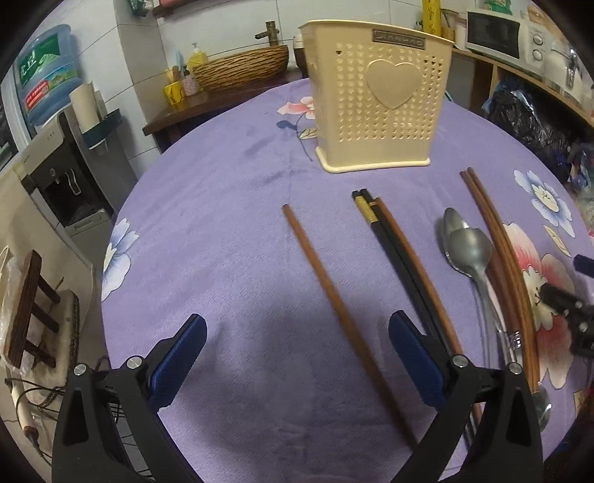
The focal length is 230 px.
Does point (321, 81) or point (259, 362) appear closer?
point (259, 362)

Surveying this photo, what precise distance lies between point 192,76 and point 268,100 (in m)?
0.673

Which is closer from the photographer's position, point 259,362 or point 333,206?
point 259,362

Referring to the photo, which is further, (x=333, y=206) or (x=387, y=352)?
(x=333, y=206)

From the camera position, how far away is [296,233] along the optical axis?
0.177 meters

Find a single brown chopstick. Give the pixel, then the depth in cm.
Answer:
[334,293], 14.3 cm

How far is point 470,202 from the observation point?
18.2cm

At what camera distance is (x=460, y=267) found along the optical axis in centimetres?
13.5

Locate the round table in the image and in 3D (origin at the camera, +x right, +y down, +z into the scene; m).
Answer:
[208,230], at (-0.079, -0.017, 0.191)

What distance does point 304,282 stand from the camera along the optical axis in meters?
0.151

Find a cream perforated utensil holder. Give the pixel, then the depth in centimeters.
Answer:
(375, 108), 17.0 centimeters

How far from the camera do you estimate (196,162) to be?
0.277 metres

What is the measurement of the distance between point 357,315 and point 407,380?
0.052m

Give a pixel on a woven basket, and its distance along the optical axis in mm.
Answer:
[241, 70], 567 mm

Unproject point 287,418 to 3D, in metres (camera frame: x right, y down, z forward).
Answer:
(-0.005, 0.091, 0.099)

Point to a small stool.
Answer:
[29, 308]

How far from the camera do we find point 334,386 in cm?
10.8

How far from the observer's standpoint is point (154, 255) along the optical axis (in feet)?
0.592

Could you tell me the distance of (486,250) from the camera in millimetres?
133

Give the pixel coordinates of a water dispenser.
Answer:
[55, 148]

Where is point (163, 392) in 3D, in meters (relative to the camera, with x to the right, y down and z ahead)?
(-0.050, 0.053, 0.061)

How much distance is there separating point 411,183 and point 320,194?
9.5 cm

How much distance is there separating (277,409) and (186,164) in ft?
1.015
